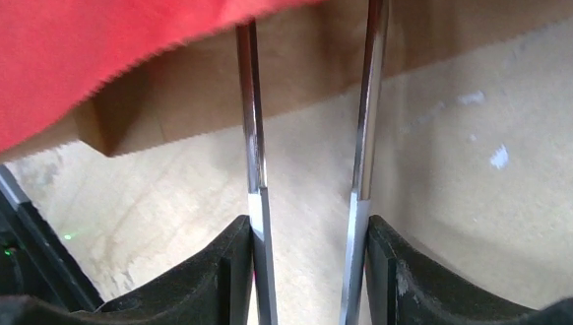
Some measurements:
The surface at (87, 195) is further than the surface at (516, 95) by how much?
Answer:
~163 millimeters
Which is the far one, the surface at (145, 220) or the surface at (539, 41)?
Answer:
The surface at (145, 220)
How far is the surface at (432, 106) from where the picture was taken?
Answer:
~147 millimeters
Give the depth of the surface at (367, 67) relative to the camera.
Answer:
~131 millimeters
How much distance separates the camera from the surface at (396, 93)?
Answer:
~154 millimeters
